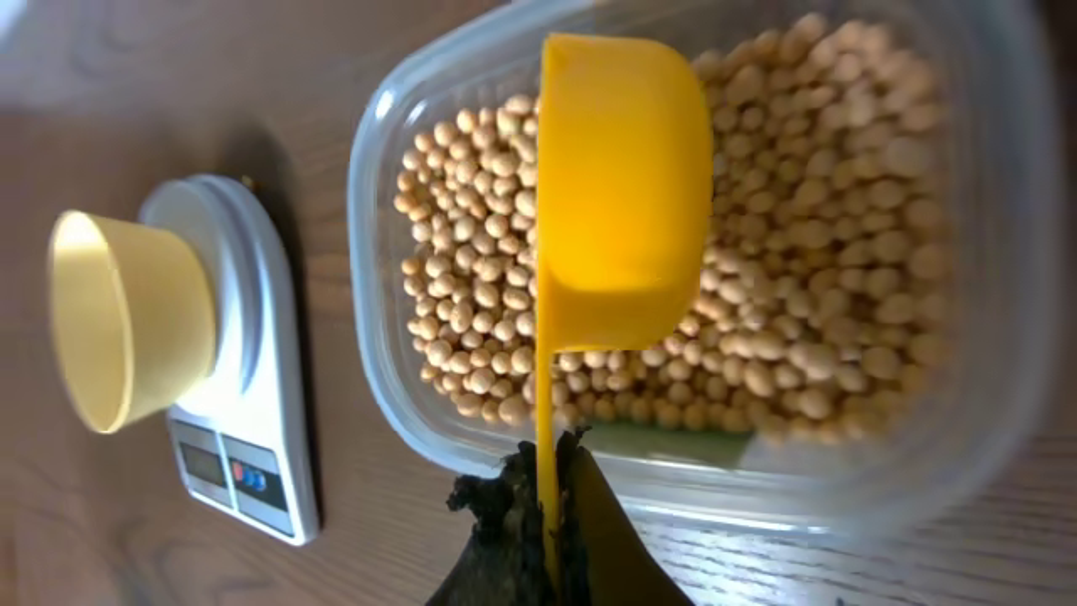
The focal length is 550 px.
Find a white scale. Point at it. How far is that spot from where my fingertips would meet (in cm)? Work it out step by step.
Where the fingertips would meet: at (532, 500), depth ≈ 9.5 cm
White scale: at (238, 423), depth ≈ 33.0 cm
Ahead = object depth - fingertip depth = 33.0 - 9.5 = 23.5 cm
Right of the fingertips ≈ -17.9 cm
Down from the fingertips ≈ 4.0 cm
Total distance = √(ahead² + right² + down²) = √(23.5² + (-17.9)² + 4.0²) = 29.8 cm
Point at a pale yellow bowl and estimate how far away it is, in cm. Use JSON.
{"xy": [128, 285], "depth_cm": 25.9}
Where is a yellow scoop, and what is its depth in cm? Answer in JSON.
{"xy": [626, 120], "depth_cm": 9.6}
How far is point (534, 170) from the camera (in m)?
0.152
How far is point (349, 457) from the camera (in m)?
0.305
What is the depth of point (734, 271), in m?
0.134
